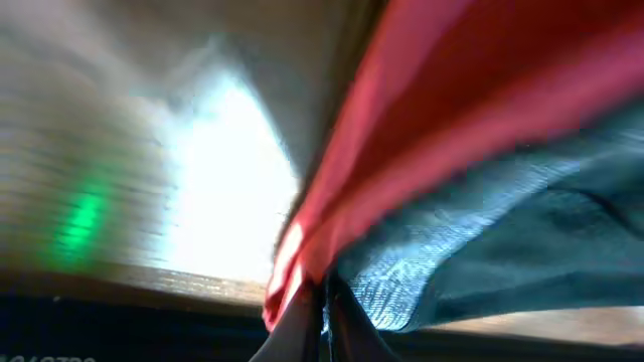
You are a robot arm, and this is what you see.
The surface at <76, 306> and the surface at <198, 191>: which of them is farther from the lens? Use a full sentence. Comparing the surface at <198, 191> and the surface at <76, 306>, the more distant object is the surface at <76, 306>.
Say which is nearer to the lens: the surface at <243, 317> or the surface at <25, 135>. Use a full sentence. In the comparison between the surface at <243, 317> and the surface at <25, 135>, the closer to the camera is the surface at <25, 135>.
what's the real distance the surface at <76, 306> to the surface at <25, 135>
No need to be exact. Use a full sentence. distance from the surface at <76, 306> to the surface at <25, 135> is roughly 10 cm
